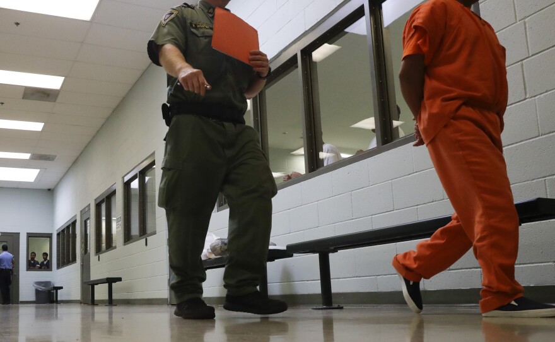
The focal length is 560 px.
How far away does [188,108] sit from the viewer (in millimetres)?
2277

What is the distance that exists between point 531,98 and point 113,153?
26.5 ft

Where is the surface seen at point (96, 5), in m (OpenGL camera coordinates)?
(-1.97, 1.80, -6.07)

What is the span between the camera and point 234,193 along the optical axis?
2283mm

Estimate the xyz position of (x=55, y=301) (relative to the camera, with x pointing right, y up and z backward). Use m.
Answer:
(-5.73, -3.36, -14.42)

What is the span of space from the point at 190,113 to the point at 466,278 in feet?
5.39

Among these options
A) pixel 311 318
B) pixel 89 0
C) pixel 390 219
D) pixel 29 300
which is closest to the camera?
pixel 311 318

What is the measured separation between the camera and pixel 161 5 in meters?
6.19

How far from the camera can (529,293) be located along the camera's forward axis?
2.51m

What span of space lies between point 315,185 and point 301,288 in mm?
805

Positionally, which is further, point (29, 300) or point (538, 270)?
point (29, 300)

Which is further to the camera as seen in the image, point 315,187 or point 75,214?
point 75,214

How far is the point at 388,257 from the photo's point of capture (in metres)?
3.40

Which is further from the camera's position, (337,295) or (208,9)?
(337,295)

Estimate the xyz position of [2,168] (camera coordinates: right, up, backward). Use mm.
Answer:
(-6379, 51, -12961)

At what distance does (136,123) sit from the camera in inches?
326

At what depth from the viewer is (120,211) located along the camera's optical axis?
8.96 m

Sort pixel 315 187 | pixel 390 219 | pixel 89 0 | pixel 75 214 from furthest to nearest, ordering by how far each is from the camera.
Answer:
pixel 75 214 → pixel 89 0 → pixel 315 187 → pixel 390 219

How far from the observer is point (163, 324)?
6.73 ft

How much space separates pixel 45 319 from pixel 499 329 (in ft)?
8.56

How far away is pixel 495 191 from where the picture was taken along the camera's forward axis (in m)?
1.76

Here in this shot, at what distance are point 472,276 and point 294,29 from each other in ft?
8.58

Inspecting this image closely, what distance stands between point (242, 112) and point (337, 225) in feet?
5.43
